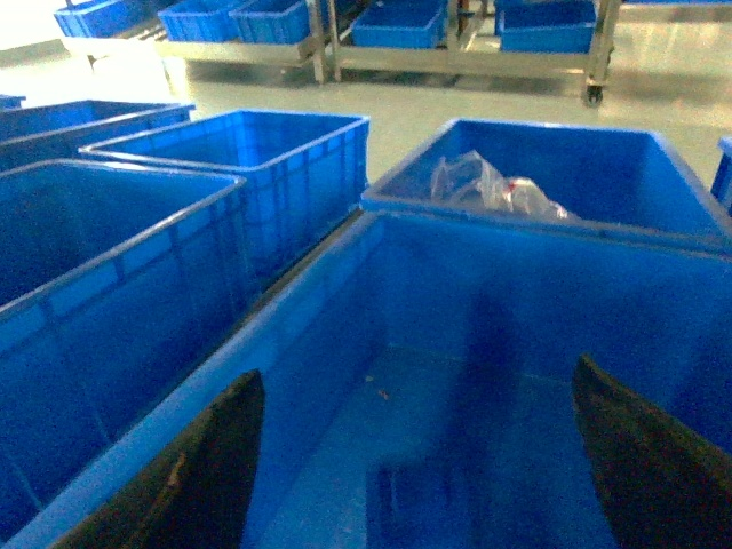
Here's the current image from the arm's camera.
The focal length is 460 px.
Q1. Gripper needs to go left or right to reach the large blue bin at column 128, row 279?
A1. left

Q2. How far forward is the large blue bin at column 128, row 279, measured from the fingertips along where the gripper points (m)?
A2. 0.26

Q3. please estimate depth for the big blue bin at column 415, row 355
Report lengths in m.
A3. 0.49

